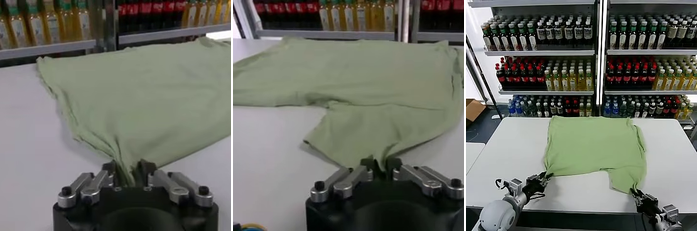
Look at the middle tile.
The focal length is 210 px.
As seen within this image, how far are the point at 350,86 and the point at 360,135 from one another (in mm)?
155

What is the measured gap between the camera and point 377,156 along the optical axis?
0.268m

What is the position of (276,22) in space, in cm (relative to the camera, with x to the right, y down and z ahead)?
(-43.1, -56.1, 132.3)

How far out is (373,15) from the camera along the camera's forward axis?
41.90 inches

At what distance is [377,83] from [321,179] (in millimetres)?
239

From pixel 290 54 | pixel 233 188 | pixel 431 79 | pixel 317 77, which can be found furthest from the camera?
pixel 290 54

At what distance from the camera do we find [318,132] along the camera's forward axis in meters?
0.295

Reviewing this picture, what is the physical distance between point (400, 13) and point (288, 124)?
0.819 metres

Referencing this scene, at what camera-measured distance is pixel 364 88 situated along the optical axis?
400mm

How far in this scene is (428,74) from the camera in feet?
1.382

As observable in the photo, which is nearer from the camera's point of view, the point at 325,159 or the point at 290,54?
the point at 325,159

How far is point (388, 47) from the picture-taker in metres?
0.585

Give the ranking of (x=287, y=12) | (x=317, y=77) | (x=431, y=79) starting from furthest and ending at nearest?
(x=287, y=12) > (x=317, y=77) > (x=431, y=79)

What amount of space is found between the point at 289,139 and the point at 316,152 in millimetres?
56

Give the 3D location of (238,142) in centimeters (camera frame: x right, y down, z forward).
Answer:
(-15.5, 3.9, 31.9)

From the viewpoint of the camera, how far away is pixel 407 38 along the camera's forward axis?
956mm

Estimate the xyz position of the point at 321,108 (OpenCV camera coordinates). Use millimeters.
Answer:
(-45, -12, 373)

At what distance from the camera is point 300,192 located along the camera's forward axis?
0.231 metres

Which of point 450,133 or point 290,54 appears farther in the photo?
point 290,54

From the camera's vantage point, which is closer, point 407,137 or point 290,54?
point 407,137

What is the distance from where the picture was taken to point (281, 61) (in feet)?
1.938

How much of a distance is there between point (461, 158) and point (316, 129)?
196 millimetres

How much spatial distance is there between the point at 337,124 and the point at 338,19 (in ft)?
3.285
